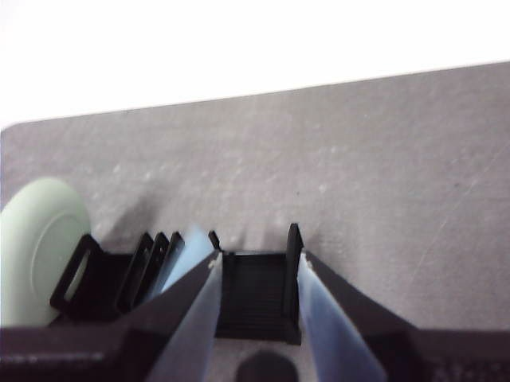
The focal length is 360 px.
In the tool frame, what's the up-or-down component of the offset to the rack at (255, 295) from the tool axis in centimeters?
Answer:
Down 22.4 cm.
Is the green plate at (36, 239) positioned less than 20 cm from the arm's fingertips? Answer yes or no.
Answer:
No.
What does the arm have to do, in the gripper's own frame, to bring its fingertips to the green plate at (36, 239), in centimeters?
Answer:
Left 25.2 cm; down 12.7 cm; forward 24.3 cm.
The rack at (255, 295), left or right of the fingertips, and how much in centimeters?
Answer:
Left 0.7 cm.
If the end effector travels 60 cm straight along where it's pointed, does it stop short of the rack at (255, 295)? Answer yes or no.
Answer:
No.
